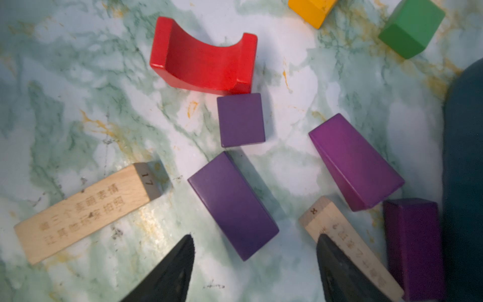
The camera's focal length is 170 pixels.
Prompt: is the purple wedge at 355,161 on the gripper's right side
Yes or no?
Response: yes

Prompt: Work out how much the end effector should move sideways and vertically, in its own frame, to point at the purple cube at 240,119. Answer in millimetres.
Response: left: 7 millimetres, up: 54 millimetres

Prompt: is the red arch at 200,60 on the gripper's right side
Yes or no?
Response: no

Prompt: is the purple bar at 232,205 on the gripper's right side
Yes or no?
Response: no

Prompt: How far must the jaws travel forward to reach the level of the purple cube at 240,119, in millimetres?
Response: 44 millimetres

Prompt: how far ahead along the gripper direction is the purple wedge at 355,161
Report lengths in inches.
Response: 1.5 inches

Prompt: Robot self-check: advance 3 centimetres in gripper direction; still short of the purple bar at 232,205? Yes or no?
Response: no

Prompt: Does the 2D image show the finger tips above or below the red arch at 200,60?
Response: below

